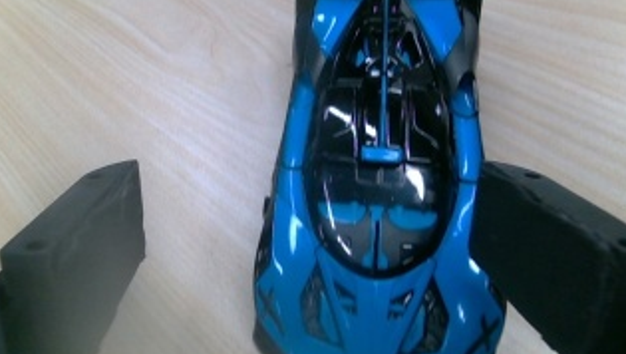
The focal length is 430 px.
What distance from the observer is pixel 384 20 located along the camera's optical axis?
0.491 feet

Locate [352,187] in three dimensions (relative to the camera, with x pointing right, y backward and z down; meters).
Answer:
(0.011, -0.127, 0.003)

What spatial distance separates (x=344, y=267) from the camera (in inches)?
4.76

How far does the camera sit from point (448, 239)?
0.123m

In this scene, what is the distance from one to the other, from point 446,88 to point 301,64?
4.8 cm

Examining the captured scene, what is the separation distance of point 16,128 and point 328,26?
142 millimetres

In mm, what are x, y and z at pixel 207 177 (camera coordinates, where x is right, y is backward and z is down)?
(-40, -162, 0)

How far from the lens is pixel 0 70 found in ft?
0.637

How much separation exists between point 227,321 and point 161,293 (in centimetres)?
2.5

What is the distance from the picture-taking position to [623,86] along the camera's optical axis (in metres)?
0.173

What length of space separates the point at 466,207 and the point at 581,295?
0.057 meters

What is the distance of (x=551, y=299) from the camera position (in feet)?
0.251

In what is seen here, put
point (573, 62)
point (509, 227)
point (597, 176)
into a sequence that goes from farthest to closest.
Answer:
point (573, 62), point (597, 176), point (509, 227)

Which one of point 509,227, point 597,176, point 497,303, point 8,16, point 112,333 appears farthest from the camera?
point 8,16

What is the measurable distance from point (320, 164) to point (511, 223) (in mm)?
59

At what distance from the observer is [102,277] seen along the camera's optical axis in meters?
0.073

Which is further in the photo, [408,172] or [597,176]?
[597,176]

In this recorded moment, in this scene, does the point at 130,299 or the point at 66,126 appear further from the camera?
the point at 66,126

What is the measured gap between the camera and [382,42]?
0.146 metres

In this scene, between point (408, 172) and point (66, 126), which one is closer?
point (408, 172)

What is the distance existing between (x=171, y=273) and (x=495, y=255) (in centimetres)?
10.2

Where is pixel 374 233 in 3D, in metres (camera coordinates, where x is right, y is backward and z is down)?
(0.017, -0.123, 0.016)

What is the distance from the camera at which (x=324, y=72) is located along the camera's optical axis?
0.144 metres
